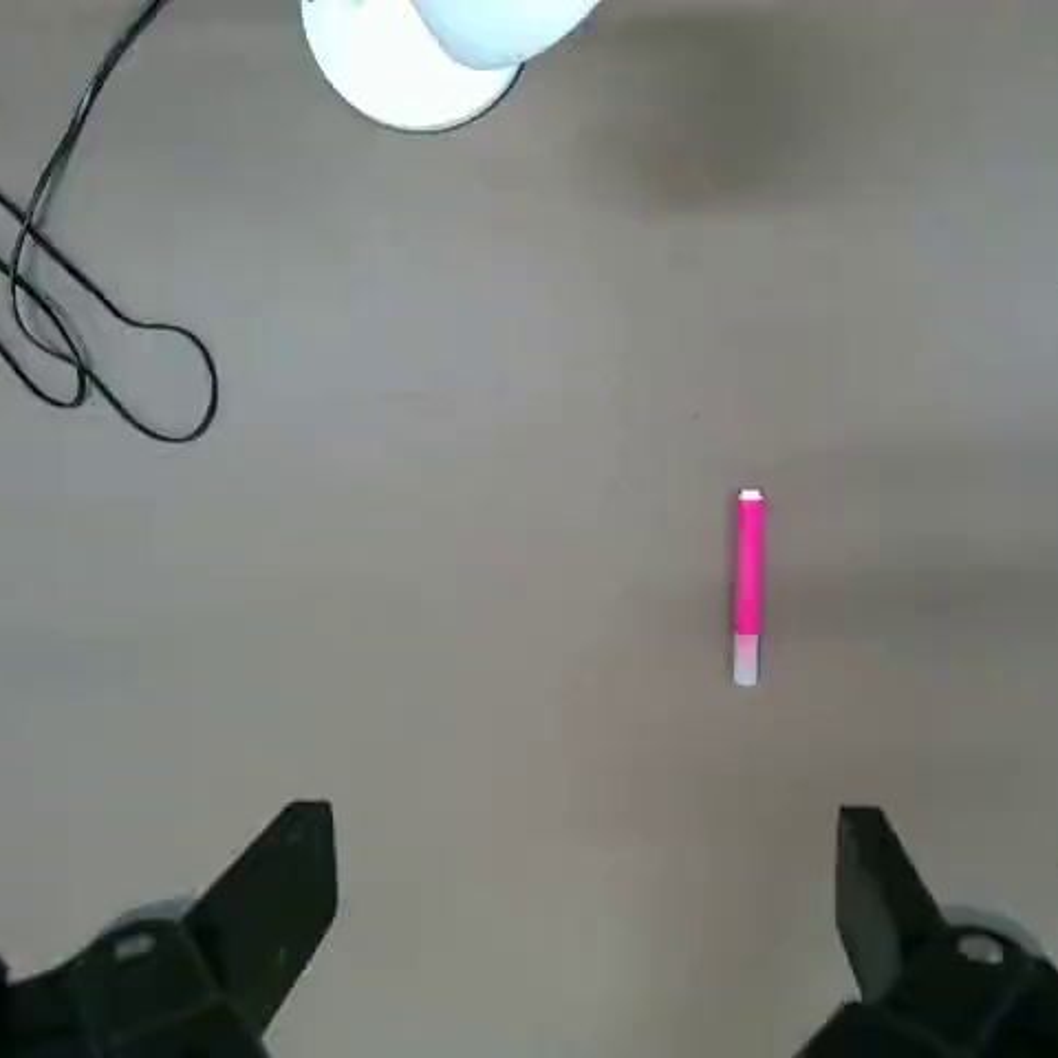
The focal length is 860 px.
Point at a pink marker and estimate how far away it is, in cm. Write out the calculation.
Pixel: (752, 501)
Opposite edges: (746, 686), (751, 490)
Apparent size = sqrt((751 - 746)^2 + (686 - 490)^2) = 196 px
True size: about 13.4 cm
Depth = focal length * true size / apparent size = 860 * 13.4 / 196 = 58.8 cm
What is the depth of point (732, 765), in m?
0.601
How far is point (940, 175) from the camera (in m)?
0.534
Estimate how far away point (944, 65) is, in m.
0.523
